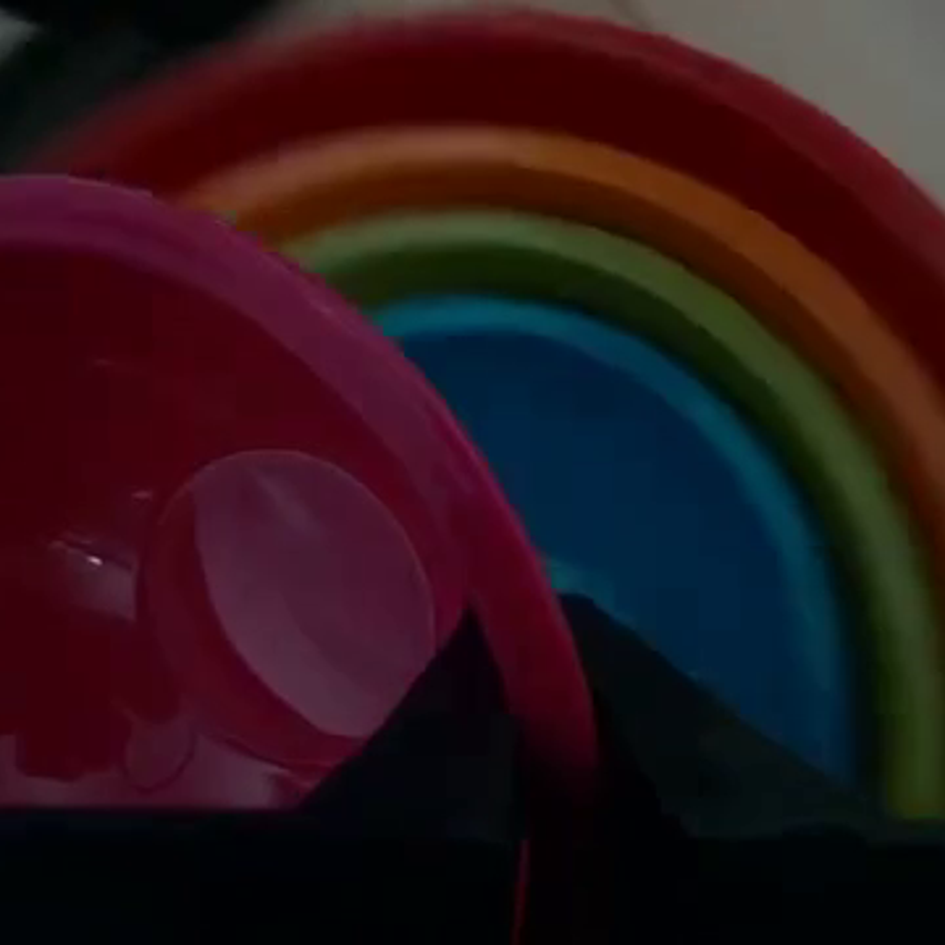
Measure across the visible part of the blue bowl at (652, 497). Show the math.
Actual size ≈ 11.0 cm
Edge pixels: (385, 307), (843, 641)
Size in the image = √((843 − 385)² + (641 − 307)²) = 567 px
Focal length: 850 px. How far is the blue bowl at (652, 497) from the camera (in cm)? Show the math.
Distance from the camera = focal length × actual size / size in the image = 850 × 11.0 / 567 = 16.5 cm
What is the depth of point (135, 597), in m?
0.14
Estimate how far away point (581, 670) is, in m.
0.08
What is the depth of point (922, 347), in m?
0.12
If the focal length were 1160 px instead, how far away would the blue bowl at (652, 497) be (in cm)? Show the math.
Distance from the camera = focal length × actual size / size in the image = 1160 × 11.0 / 567 = 22.5 cm
